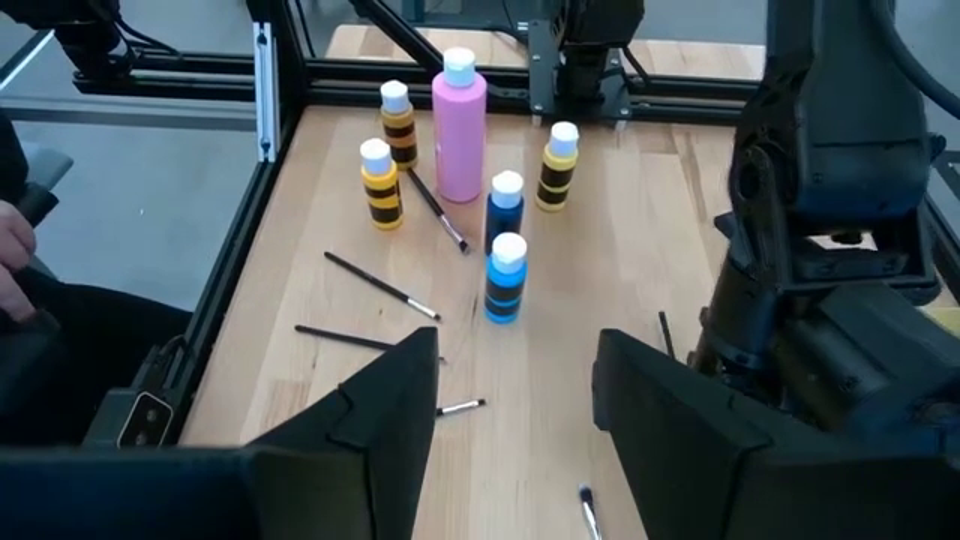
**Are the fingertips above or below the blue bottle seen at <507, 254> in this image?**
Below

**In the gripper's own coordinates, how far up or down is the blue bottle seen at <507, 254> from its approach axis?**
7.0 centimeters down

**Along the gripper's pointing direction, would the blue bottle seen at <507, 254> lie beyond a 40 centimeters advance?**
Nope

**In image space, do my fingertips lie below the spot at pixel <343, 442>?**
Nope

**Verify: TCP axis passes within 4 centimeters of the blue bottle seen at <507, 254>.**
Nope

